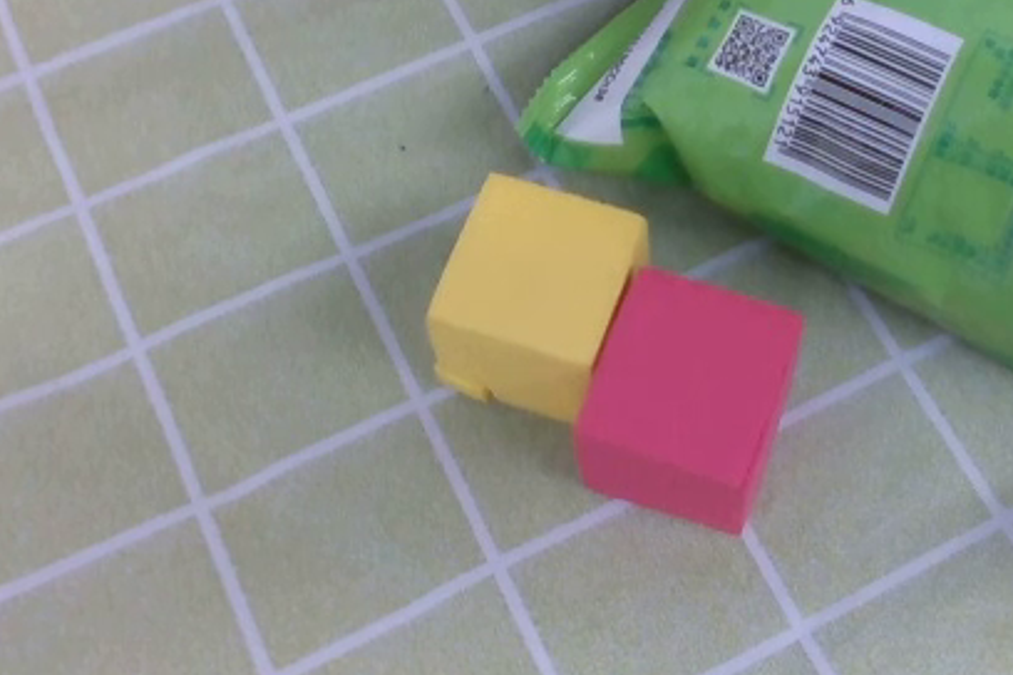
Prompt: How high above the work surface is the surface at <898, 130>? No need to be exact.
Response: 5 cm.

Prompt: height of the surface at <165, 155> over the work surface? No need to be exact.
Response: 0 cm.

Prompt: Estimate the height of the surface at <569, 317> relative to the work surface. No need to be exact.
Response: 4 cm.

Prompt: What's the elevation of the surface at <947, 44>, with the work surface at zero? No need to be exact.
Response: 6 cm.

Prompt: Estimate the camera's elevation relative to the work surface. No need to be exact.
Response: 31 cm.

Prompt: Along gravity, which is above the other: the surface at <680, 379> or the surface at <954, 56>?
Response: The surface at <954, 56>.

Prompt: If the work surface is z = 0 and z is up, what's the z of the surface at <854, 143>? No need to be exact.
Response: 5 cm.

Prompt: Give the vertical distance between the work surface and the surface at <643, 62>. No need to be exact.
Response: 4 cm.

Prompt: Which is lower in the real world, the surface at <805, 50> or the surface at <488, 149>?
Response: The surface at <488, 149>.

